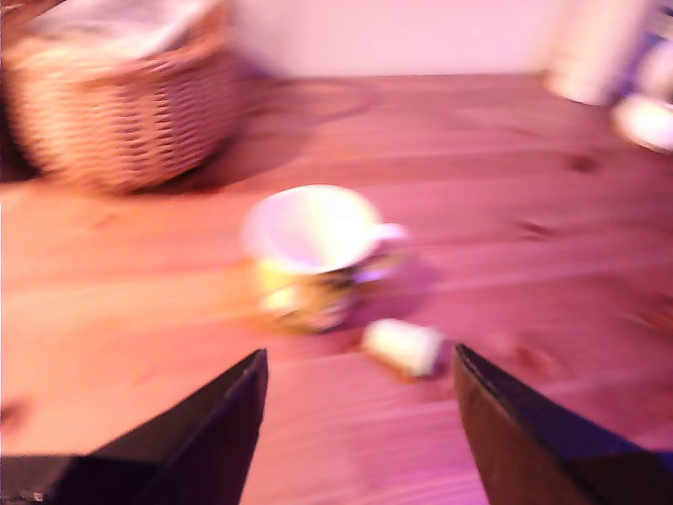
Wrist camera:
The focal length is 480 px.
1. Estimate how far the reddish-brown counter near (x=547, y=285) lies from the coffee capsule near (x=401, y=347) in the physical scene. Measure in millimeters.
Approximately 160 millimeters
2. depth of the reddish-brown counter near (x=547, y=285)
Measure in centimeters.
Approximately 42.0 centimeters
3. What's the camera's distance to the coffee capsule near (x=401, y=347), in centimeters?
Approximately 35.0 centimeters
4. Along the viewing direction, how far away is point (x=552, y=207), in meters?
Approximately 0.506 meters
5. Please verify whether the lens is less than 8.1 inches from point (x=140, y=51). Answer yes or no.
No
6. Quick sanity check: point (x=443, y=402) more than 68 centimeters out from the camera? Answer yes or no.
No
